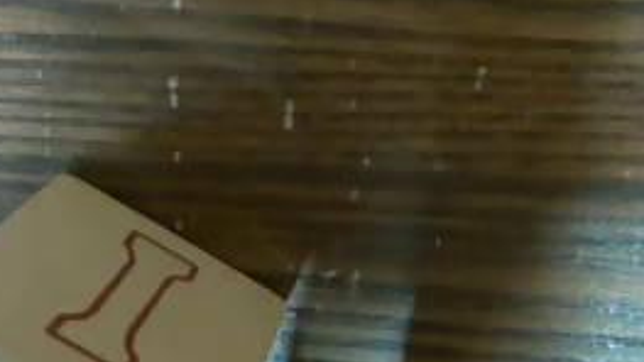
[request] I'd like to know the distance between the spot at pixel (488,145) and the spot at pixel (157,113).
1. 36 mm 2. 20 mm
[reply] 1
[request] Could you check if the spot at pixel (182,50) is closer to the camera than 52 mm?
1. Yes 2. No
[reply] 2
[request] Range to the spot at pixel (299,33)?
1. 81 mm 2. 40 mm 3. 167 mm 4. 342 mm
[reply] 1
[request] Judging from the image, how far is the spot at pixel (182,50) from the spot at pixel (439,23)?
1. 44 mm 2. 27 mm 3. 17 mm 4. 10 mm
[reply] 2
